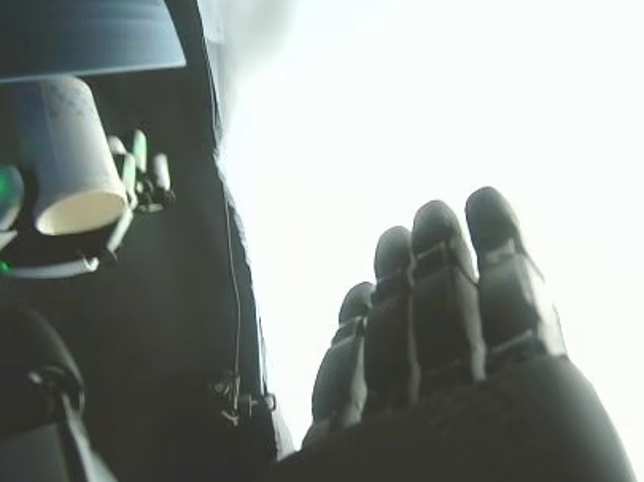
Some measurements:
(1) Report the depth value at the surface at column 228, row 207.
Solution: Close to 57.8 centimeters.
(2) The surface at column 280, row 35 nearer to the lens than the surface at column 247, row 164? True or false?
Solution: true
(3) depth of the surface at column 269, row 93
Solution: About 47.1 centimeters from the camera.
